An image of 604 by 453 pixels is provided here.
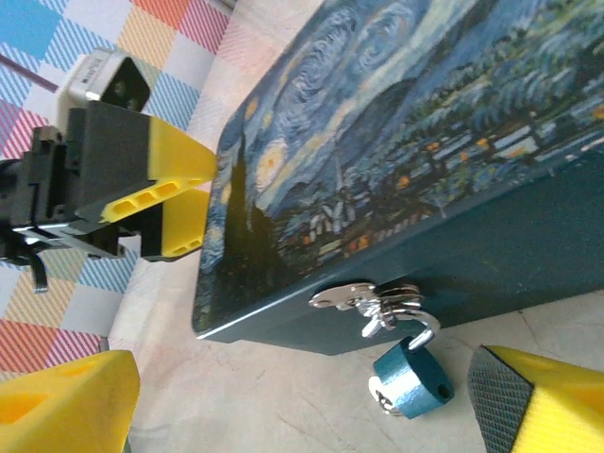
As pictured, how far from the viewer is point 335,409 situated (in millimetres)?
180

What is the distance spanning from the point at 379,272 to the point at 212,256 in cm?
9.4

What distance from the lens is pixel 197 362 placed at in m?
0.323

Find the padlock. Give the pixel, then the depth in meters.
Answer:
[412, 385], 0.131 meters

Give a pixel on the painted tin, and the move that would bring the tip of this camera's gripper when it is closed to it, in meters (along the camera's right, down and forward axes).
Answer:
(425, 124), offset (0.029, -0.060, -0.003)

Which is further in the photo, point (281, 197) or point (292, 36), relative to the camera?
point (292, 36)

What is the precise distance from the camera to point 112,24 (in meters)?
0.674

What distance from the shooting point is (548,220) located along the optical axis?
0.082 meters

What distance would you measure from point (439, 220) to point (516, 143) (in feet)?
0.066

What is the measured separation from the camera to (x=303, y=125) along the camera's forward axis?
140mm

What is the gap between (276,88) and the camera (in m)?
0.172

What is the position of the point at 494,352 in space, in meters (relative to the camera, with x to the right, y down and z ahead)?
(0.045, 0.028, 0.083)

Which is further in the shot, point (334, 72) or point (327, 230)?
point (334, 72)

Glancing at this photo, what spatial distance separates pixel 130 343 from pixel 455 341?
1.641ft

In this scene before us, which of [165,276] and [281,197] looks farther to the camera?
[165,276]

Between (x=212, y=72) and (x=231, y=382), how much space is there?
1.936 ft

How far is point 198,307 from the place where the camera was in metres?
0.162

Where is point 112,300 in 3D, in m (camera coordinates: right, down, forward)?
(-0.359, 0.142, 0.717)

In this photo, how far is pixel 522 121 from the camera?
69 mm

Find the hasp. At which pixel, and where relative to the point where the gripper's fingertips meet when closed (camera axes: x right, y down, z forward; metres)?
[363,297], offset (0.018, -0.015, 0.015)
